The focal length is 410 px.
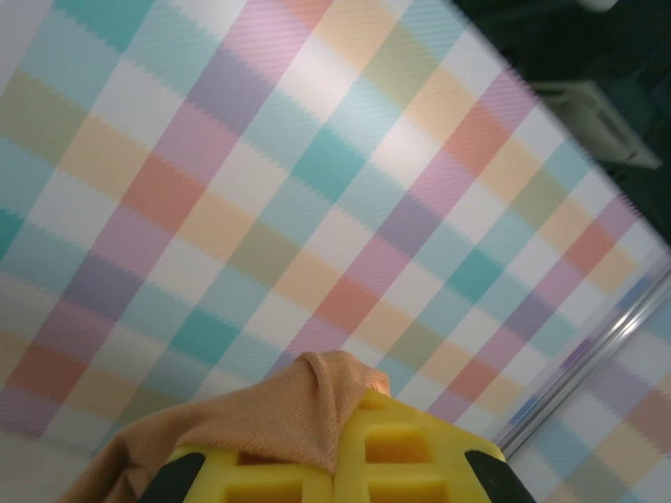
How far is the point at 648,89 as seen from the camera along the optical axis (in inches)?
106.31

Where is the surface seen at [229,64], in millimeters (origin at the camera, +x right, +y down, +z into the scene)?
(-135, -254, 552)

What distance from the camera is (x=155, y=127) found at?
0.559 m

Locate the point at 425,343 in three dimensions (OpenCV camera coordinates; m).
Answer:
(0.185, 0.175, 0.795)

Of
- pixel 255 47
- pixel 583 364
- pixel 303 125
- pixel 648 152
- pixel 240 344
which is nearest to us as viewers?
pixel 255 47

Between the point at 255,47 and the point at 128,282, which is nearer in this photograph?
the point at 255,47

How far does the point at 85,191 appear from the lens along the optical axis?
0.568m

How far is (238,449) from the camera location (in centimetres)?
6.5

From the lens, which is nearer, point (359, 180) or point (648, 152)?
point (359, 180)

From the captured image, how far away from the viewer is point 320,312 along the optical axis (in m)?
0.719

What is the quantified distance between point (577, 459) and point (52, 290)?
1.023 metres

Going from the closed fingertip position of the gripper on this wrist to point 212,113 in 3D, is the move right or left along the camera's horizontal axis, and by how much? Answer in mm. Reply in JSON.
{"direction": "left", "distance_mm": 163}

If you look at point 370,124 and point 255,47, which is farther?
point 370,124

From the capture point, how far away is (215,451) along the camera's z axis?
0.211ft

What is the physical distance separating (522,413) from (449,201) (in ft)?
1.848

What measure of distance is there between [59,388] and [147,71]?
1.694 ft

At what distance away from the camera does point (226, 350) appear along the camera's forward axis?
706 mm

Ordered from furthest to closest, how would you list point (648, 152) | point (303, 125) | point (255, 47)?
point (648, 152), point (303, 125), point (255, 47)

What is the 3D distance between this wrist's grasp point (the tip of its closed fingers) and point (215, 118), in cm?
55.2

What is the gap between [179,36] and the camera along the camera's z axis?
0.528m

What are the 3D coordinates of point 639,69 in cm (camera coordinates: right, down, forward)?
(201.0, -119.1, 264.6)

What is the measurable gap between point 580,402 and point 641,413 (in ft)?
0.370

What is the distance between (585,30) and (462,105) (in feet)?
8.532

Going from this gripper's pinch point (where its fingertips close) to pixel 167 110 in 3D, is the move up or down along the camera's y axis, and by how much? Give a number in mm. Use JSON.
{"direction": "up", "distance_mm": 228}

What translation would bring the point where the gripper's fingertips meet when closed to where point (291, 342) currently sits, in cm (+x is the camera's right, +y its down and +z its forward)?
(-6.7, 12.3, 63.6)

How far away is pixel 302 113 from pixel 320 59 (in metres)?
0.078

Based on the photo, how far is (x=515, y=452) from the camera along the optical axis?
92.8 cm
